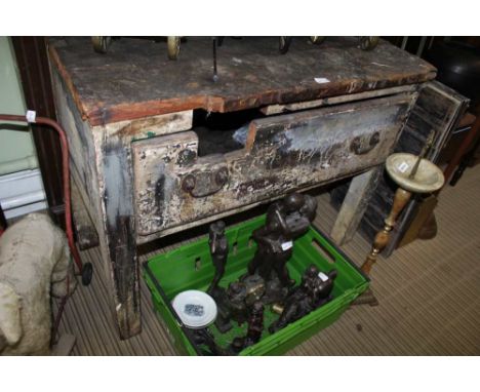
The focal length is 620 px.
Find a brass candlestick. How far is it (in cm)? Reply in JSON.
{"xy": [407, 185], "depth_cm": 170.1}
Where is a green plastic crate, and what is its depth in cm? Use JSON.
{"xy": [240, 255], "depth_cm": 201.1}
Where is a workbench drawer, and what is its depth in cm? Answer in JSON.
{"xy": [258, 163], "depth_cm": 156.8}
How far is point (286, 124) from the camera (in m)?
1.536
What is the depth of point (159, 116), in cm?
137.9
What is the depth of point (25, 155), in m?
1.962
